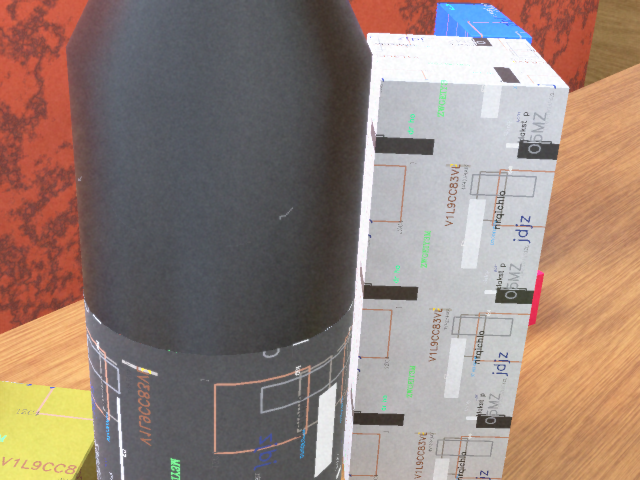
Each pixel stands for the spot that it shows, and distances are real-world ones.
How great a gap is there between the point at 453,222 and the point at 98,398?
15.6 centimetres

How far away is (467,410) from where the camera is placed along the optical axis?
0.41m

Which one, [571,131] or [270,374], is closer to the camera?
[270,374]

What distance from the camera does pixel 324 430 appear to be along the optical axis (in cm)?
29.6

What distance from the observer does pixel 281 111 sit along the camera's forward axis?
23.5cm

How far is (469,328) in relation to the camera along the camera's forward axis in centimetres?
38.9

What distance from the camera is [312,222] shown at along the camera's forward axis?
0.836 feet

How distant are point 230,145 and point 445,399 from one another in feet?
0.69

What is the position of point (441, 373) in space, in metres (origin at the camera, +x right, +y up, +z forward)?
(0.053, -0.058, 0.399)

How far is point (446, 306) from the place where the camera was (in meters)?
0.38

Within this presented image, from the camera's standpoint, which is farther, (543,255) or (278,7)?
(543,255)

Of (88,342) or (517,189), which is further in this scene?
(517,189)

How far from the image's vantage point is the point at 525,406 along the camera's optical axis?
1.671 ft

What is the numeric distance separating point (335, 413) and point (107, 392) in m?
0.07

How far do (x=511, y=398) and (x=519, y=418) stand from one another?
0.327 ft

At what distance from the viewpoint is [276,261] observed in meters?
0.25

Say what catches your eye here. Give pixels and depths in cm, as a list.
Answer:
- box [447,252]: 37.3 cm

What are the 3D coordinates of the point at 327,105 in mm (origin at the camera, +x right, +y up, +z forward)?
(2, 36, 243)
